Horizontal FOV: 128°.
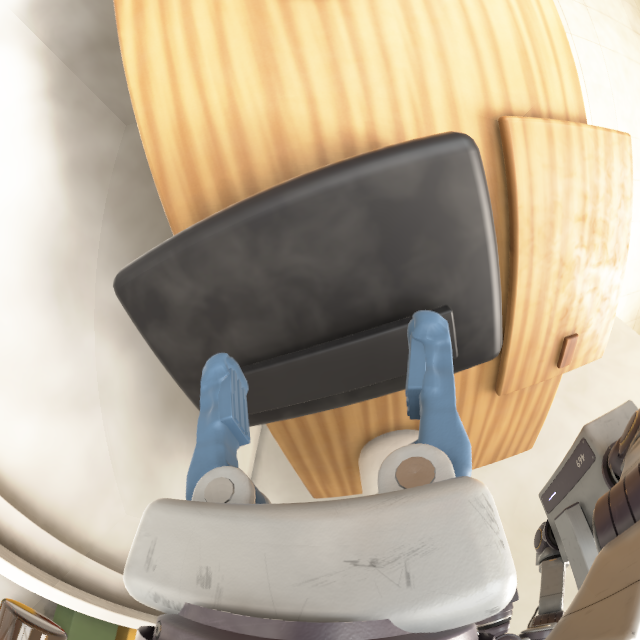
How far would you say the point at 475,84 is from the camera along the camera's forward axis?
256 millimetres

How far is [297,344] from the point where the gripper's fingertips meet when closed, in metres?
0.12

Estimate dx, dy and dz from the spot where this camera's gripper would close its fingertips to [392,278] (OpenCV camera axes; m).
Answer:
(0.053, -0.045, 0.085)

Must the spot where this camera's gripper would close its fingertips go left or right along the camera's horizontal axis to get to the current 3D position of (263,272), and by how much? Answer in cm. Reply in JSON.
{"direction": "left", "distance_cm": 4.3}

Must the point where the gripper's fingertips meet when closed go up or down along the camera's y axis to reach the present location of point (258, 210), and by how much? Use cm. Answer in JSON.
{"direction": "up", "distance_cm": 9.0}

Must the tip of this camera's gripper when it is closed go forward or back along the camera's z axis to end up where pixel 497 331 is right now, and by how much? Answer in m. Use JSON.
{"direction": "forward", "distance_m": 0.109}

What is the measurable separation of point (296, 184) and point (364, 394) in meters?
0.19

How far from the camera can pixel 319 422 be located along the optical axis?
0.57 meters

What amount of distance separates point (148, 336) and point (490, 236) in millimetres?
309

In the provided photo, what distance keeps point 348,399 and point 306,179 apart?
199 mm

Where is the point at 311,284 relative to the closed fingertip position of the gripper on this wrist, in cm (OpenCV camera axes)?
(-0.7, -4.0, 8.9)

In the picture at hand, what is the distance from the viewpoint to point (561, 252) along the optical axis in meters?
0.35

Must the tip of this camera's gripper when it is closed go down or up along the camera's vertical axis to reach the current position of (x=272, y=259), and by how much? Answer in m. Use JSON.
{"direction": "up", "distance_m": 0.058}

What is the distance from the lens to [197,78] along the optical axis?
26.3 cm

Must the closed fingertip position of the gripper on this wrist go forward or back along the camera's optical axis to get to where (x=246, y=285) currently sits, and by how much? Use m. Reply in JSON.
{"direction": "forward", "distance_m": 0.090}

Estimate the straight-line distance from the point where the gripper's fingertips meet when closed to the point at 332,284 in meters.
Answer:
0.10

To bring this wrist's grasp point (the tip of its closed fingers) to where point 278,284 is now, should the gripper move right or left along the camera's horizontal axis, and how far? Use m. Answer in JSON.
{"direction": "left", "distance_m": 0.032}

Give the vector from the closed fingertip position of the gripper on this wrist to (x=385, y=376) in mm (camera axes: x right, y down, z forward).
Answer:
(54, 33, 111)

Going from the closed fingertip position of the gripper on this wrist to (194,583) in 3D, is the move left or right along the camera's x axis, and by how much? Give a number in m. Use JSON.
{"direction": "left", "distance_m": 0.022}

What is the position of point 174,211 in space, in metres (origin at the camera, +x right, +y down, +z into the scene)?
(-0.211, -0.157, 0.360)
